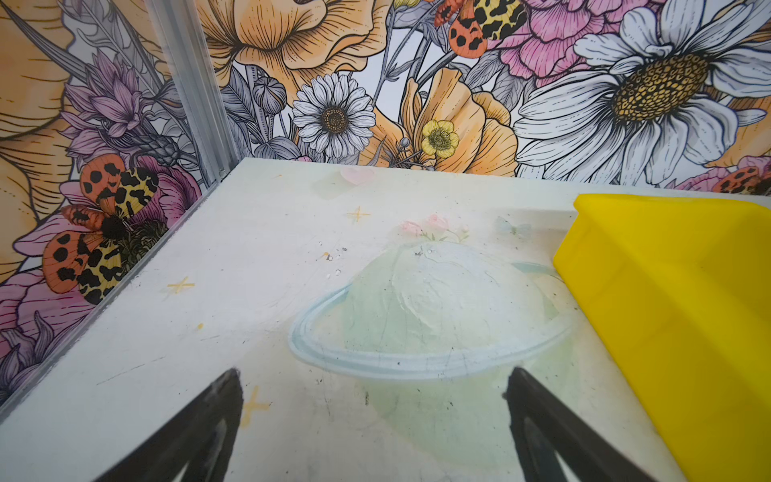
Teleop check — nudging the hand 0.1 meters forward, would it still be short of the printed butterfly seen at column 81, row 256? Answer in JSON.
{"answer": true}
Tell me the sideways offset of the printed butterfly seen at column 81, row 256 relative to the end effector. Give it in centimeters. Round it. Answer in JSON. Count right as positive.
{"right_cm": -29}
